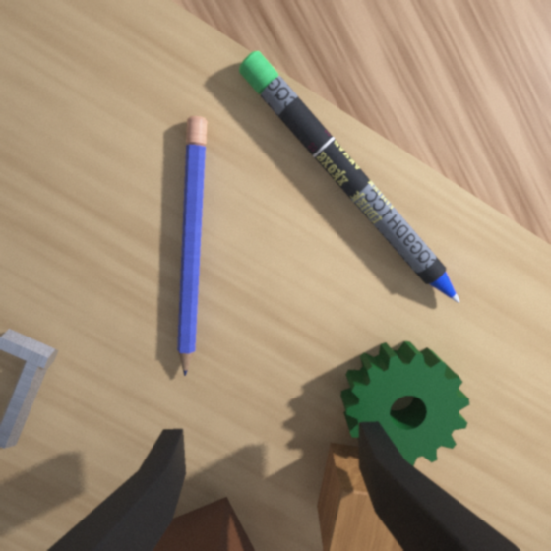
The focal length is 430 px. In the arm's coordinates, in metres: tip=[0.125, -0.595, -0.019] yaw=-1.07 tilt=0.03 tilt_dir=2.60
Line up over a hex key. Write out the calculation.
Hex key: at (26, 382)
Where the gripper would land: (272, 411)
Offset right in the picture ≈ -0.096 m
Offset up in the picture ≈ 0.019 m
Picture right, in the arm's axes = (cos(yaw), sin(yaw)) = (cos(-1.07), sin(-1.07)) = (0.480, -0.877)
Picture up, in the arm's axes = (-sin(yaw), cos(yaw)) = (0.877, 0.480)
Move = offset right × picture right + offset up × picture up = -0.096 × (0.480, -0.877) + 0.019 × (0.877, 0.480) = (-0.029, 0.093) m
Goal = tip + move = (0.125, -0.595) + (-0.029, 0.093) = (0.096, -0.502) m
Length of the move = √((-0.029)² + 0.093²) = 0.097 m
Already lined up (within 0.02 m)? 0.097 ≥ 0.02, so no
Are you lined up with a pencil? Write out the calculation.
Pencil: at (191, 238)
Where the gripper would land: (272, 411)
Offset right in the picture ≈ -0.028 m
Offset up in the picture ≈ 0.074 m
Picture right, in the arm's axes = (cos(yaw), sin(yaw)) = (cos(-1.07), sin(-1.07)) = (0.480, -0.877)
Picture up, in the arm's axes = (-sin(yaw), cos(yaw)) = (0.877, 0.480)
Move = offset right × picture right + offset up × picture up = -0.028 × (0.480, -0.877) + 0.074 × (0.877, 0.480) = (0.051, 0.060) m
Goal = tip + move = (0.125, -0.595) + (0.051, 0.060) = (0.176, -0.535) m
Length of the move = √(0.051² + 0.060²) = 0.079 m
Lined up (within 0.02 m)? 0.079 ≥ 0.02, so no
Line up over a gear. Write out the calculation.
Gear: at (399, 380)
Where the gripper would land: (272, 411)
Offset right in the picture ≈ 0.048 m
Offset up in the picture ≈ 0.019 m
Picture right, in the arm's axes = (cos(yaw), sin(yaw)) = (cos(-1.07), sin(-1.07)) = (0.480, -0.877)
Picture up, in the arm's axes = (-sin(yaw), cos(yaw)) = (0.877, 0.480)
Move = offset right × picture right + offset up × picture up = 0.048 × (0.480, -0.877) + 0.019 × (0.877, 0.480) = (0.040, -0.033) m
Goal = tip + move = (0.125, -0.595) + (0.040, -0.033) = (0.165, -0.628) m
Length of the move = √(0.040² + (-0.033)²) = 0.052 m
Already lined up (within 0.02 m)? 0.052 ≥ 0.02, so no
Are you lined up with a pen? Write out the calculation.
Pen: at (344, 171)
Where the gripper would land: (272, 411)
Offset right in the picture ≈ 0.029 m
Offset up in the picture ≈ 0.096 m
Picture right, in the arm's axes = (cos(yaw), sin(yaw)) = (cos(-1.07), sin(-1.07)) = (0.480, -0.877)
Picture up, in the arm's axes = (-sin(yaw), cos(yaw)) = (0.877, 0.480)
Move = offset right × picture right + offset up × picture up = 0.029 × (0.480, -0.877) + 0.096 × (0.877, 0.480) = (0.098, 0.021) m
Goal = tip + move = (0.125, -0.595) + (0.098, 0.021) = (0.223, -0.574) m
Length of the move = √(0.098² + 0.021²) = 0.100 m
Lined up (within 0.02 m)? 0.100 ≥ 0.02, so no
